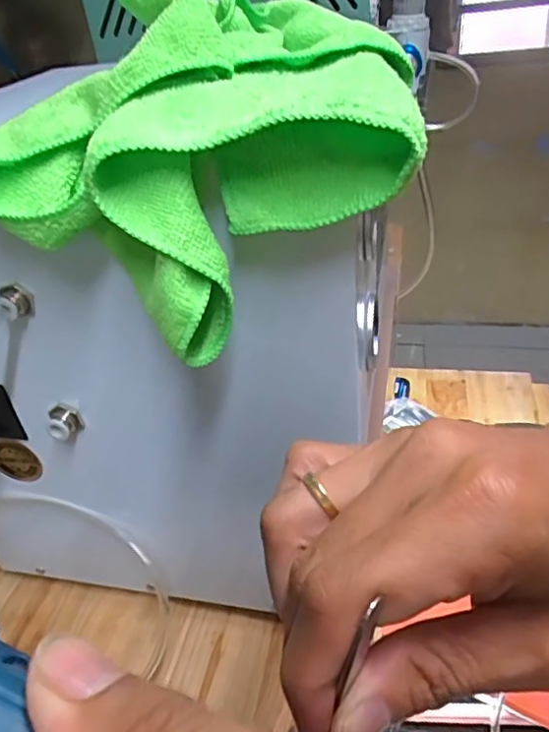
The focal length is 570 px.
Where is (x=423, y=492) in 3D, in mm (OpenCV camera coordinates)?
(38, 32, 148)

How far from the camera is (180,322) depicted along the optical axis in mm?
197

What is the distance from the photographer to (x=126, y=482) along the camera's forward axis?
0.343 m

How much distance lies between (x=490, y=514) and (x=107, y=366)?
0.687 ft

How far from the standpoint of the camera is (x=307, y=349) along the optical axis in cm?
26.0

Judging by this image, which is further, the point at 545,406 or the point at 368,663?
the point at 545,406

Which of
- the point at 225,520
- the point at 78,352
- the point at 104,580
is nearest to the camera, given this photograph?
the point at 78,352

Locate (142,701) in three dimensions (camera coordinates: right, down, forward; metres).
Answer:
(-0.024, 0.060, 0.102)

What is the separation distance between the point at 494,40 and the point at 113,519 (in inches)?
65.17

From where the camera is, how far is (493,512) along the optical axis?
132 mm

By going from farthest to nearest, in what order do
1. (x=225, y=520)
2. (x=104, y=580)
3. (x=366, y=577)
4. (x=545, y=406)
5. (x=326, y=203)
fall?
(x=545, y=406) > (x=104, y=580) > (x=225, y=520) > (x=326, y=203) > (x=366, y=577)

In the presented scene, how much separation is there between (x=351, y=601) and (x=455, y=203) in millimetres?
1755

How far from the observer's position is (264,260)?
23.0cm

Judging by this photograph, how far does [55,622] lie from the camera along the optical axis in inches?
16.52

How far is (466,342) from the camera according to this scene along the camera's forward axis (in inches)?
84.59

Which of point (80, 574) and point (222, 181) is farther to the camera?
point (80, 574)

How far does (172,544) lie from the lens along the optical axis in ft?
1.213

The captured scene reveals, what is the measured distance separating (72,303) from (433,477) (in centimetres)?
19.1

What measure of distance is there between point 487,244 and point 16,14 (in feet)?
4.797

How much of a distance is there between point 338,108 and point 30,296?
0.173 meters

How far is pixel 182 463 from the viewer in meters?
0.324

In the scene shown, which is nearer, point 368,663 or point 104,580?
point 368,663

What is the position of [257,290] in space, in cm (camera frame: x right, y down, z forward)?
(-0.7, -3.2, 24.2)
